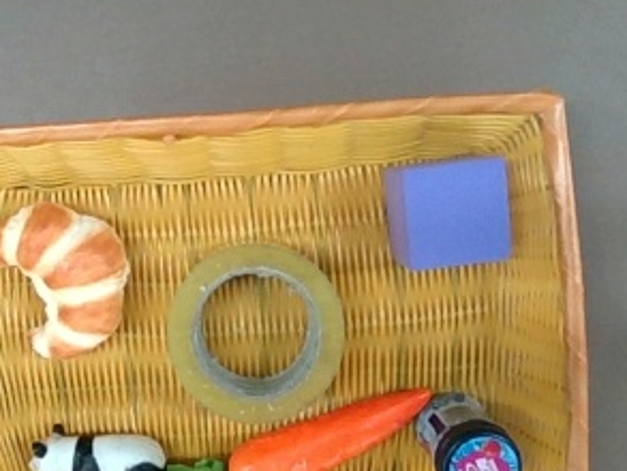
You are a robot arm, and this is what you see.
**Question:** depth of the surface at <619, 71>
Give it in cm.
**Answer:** It's about 56.7 cm away.

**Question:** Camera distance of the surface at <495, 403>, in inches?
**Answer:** The camera is 22.1 in from the surface at <495, 403>.

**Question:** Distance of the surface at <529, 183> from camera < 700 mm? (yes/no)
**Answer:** yes

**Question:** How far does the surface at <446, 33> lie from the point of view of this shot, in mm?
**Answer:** About 556 mm from the camera.

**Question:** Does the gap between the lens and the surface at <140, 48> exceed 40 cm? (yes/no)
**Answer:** yes

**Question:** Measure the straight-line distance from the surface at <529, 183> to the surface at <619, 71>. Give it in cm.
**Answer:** Close to 11.2 cm.

